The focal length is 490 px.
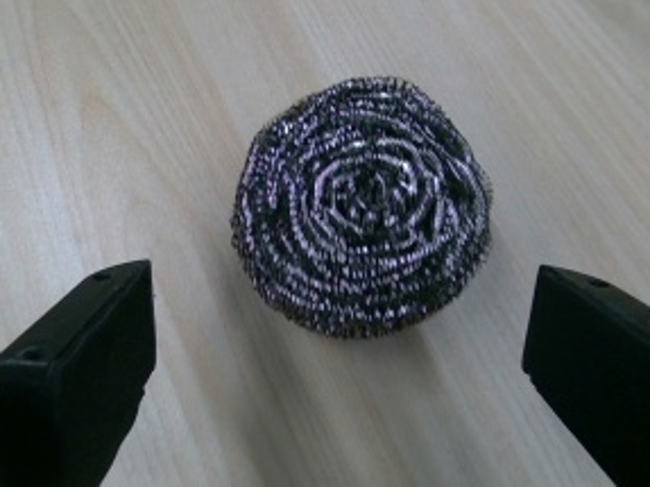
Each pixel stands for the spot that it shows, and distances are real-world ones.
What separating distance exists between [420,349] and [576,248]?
0.054m

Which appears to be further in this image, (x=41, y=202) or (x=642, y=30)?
(x=642, y=30)

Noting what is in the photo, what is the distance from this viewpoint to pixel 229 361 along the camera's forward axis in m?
0.133

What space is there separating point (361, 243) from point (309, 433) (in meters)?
0.057

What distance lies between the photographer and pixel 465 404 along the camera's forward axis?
13.4 centimetres

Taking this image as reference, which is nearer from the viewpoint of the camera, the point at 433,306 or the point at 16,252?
the point at 433,306

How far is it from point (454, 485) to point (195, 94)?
0.133m

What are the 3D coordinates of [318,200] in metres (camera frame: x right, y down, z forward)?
(-0.002, -0.010, 0.110)

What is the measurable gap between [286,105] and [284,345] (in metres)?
0.072

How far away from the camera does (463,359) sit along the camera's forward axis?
0.137 meters

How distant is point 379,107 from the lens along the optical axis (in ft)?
0.374

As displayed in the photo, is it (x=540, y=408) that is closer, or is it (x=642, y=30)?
(x=540, y=408)

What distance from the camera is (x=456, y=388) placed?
13.5 centimetres

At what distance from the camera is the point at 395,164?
0.363 ft

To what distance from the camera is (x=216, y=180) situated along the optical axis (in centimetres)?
14.4

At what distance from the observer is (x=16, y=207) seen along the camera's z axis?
0.138m

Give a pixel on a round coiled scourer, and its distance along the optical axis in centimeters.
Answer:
[363, 207], 10.9 centimeters

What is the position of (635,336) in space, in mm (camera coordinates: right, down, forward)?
(44, 13, 72)
